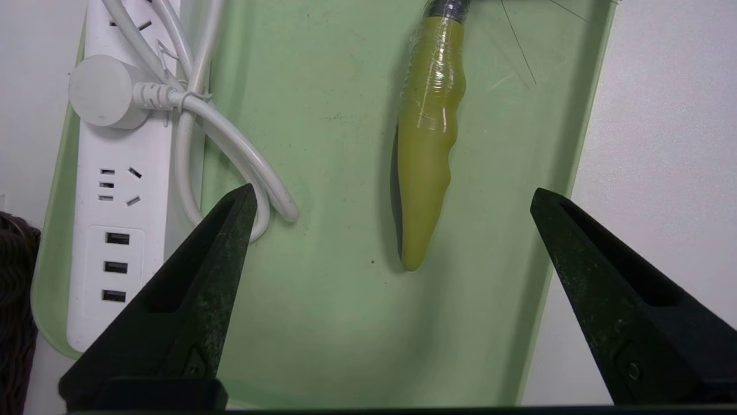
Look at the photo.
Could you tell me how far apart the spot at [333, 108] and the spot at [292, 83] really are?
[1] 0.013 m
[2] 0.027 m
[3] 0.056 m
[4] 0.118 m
[2]
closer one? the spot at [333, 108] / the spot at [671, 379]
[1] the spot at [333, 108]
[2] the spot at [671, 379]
[2]
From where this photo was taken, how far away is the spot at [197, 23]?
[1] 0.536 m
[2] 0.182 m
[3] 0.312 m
[2]
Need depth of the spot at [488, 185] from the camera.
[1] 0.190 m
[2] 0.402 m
[1]
